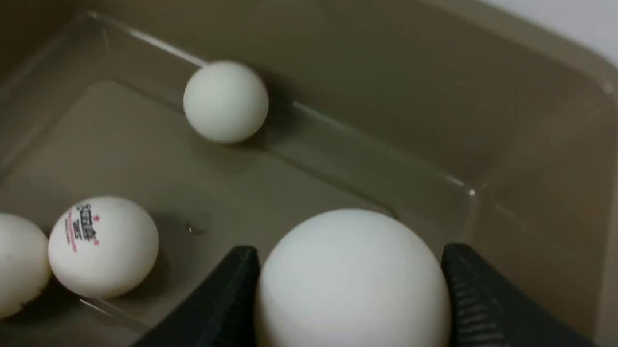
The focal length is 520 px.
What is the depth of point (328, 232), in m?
0.102
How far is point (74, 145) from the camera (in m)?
0.246
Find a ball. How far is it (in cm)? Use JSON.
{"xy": [352, 288], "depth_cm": 9.3}
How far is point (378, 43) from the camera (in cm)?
23.3
